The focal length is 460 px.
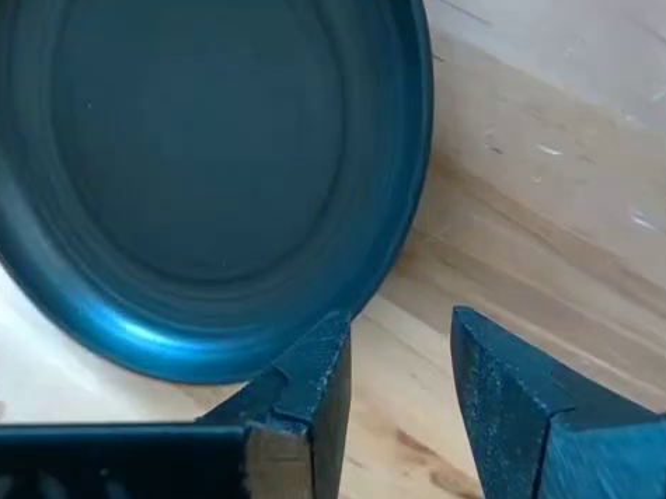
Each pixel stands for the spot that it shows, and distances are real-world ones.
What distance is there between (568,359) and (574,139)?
0.07m

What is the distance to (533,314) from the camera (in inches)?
5.88

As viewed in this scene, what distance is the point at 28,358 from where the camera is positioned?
25.1 centimetres

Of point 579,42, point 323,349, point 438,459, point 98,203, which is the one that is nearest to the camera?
point 323,349

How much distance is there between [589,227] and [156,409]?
206 mm

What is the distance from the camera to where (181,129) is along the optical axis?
0.18 meters

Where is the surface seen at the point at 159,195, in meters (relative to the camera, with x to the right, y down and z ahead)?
(-0.070, -0.022, 0.187)

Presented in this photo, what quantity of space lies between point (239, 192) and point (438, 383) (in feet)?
0.34

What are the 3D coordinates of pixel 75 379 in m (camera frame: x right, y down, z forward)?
(-0.133, 0.067, 0.241)

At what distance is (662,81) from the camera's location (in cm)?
12.2

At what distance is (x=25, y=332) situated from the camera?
247 mm

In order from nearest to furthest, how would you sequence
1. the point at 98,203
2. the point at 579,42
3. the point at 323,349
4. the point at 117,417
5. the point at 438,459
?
the point at 323,349 → the point at 579,42 → the point at 438,459 → the point at 98,203 → the point at 117,417

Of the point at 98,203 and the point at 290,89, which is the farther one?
the point at 98,203

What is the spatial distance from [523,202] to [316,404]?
0.11 meters

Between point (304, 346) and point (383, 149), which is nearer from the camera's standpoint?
point (304, 346)

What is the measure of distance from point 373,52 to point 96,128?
0.393 ft

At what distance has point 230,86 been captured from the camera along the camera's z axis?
0.17 m

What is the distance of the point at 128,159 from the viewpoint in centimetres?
18.8

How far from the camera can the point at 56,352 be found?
242 mm

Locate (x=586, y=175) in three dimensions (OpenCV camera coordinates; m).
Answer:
(0.078, -0.023, 0.134)

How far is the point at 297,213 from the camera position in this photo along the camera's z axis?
6.57 inches

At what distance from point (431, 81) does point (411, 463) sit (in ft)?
0.47
